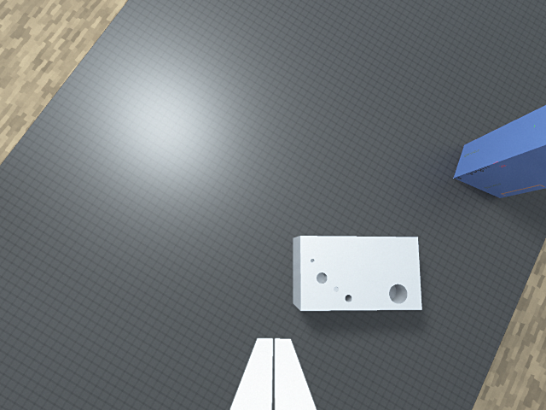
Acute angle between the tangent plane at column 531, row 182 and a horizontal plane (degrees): 90
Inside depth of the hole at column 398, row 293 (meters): 0.027
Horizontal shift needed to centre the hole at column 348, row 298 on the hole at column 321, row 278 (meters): 0.036
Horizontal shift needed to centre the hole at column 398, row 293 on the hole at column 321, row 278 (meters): 0.086
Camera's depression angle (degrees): 80
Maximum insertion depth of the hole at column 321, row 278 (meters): 0.014
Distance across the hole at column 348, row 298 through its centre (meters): 0.008
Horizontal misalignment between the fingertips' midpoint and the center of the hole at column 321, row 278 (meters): 0.072
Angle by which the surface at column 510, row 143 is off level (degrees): 90
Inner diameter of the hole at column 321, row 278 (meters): 0.012
